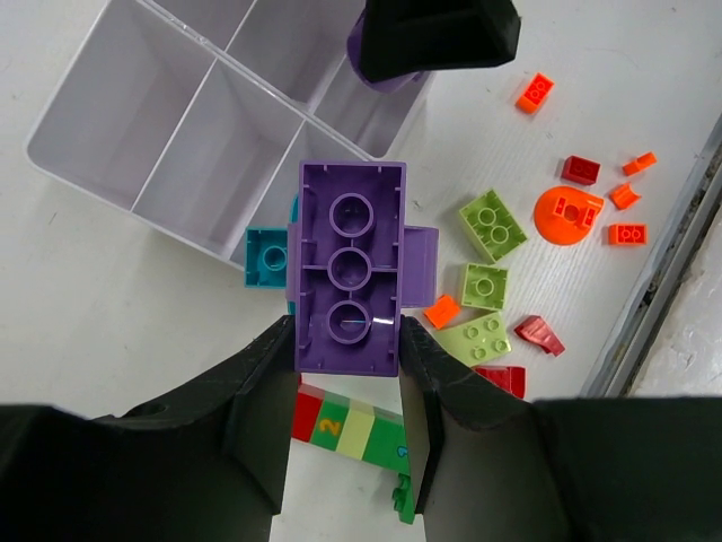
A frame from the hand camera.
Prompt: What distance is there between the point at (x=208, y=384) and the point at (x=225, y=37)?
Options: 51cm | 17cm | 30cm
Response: 30cm

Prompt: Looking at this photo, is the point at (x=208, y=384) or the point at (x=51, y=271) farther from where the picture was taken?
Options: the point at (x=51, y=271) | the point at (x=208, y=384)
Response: the point at (x=51, y=271)

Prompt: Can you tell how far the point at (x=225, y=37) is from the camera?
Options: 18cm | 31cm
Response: 31cm

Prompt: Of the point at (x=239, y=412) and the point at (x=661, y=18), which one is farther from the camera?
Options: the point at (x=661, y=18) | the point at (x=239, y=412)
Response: the point at (x=661, y=18)

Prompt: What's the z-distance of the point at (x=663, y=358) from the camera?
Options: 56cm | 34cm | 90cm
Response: 34cm

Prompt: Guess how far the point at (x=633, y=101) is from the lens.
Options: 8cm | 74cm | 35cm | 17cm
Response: 35cm

